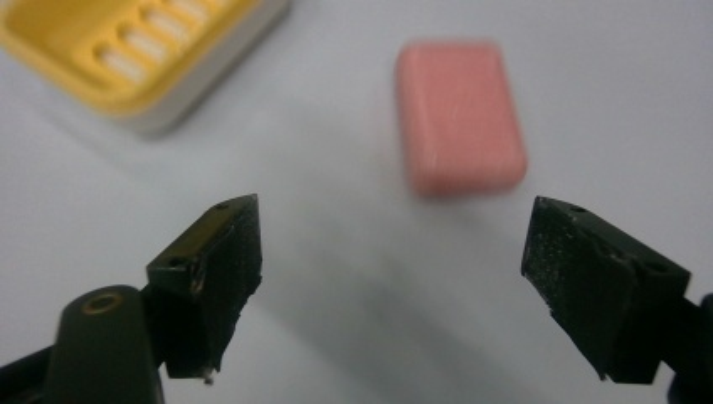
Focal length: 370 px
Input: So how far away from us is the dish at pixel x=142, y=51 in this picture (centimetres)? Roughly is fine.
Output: 20 centimetres
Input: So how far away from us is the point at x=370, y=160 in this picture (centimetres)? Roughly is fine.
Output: 19 centimetres
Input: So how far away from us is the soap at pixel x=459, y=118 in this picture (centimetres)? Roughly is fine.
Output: 17 centimetres
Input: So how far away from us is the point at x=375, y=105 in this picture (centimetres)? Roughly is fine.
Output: 20 centimetres
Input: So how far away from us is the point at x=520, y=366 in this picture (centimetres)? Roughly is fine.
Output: 16 centimetres
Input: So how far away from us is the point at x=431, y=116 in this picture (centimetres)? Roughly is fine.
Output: 17 centimetres
